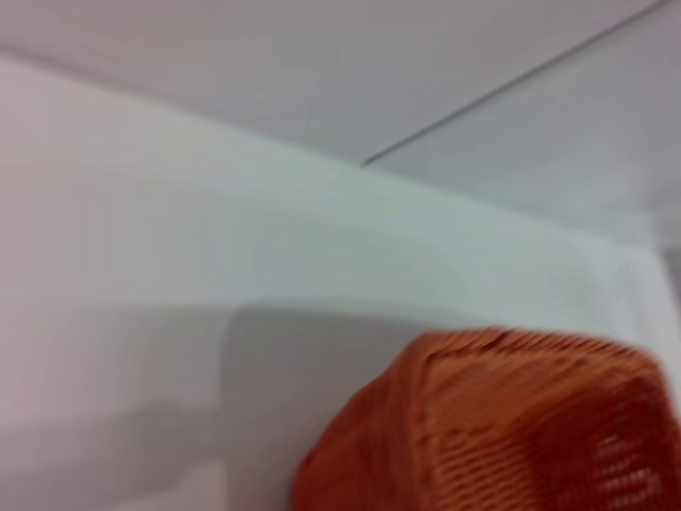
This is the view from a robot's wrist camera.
Question: Which is more close to camera, the spot at pixel (327, 98) or the spot at pixel (553, 142)?
Answer: Closer: the spot at pixel (327, 98)

Question: Which is more close to camera, the spot at pixel (298, 101) or the spot at pixel (193, 448)?
Answer: Closer: the spot at pixel (193, 448)

Question: What's the depth of the spot at pixel (89, 103) in this frame? [inches] A rough figure will do.
Answer: That's 12 inches.

Question: For this image, determine the depth of the spot at pixel (179, 289). [inches] A rough figure will do.
Answer: Depth: 13 inches.

Question: Tell me how far into the scene the spot at pixel (221, 336) sits, measured from the camera. [inches] A rough figure will do.
Answer: The depth is 13 inches.

